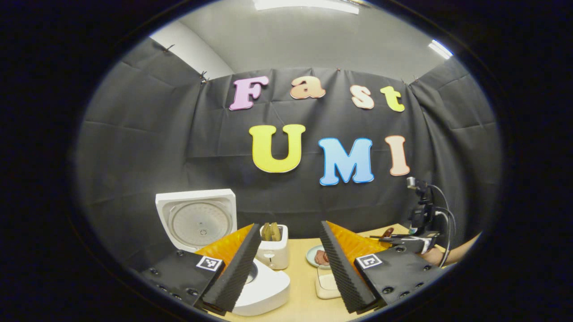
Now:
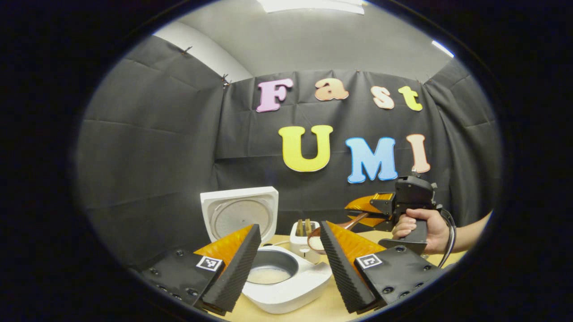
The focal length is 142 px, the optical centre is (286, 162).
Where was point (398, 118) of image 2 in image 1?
[377, 118]
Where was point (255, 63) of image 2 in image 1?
[239, 61]
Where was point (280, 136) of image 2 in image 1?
[250, 135]
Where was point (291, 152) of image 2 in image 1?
[260, 152]
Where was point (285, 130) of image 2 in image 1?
[256, 129]
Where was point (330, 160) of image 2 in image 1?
[301, 161]
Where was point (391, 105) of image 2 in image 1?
[370, 105]
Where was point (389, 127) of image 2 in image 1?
[367, 127]
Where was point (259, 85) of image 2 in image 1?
[235, 82]
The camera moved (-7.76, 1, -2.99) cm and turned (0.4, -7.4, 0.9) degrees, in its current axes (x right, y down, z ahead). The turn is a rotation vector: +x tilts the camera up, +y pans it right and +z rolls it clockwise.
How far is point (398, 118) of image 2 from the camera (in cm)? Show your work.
In image 1: (377, 118)
Lens distortion: too large to triangulate
Estimated depth ~ 73.5 cm
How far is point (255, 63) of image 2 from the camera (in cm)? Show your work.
In image 1: (239, 61)
Lens distortion: too large to triangulate
Estimated depth ~ 195.7 cm
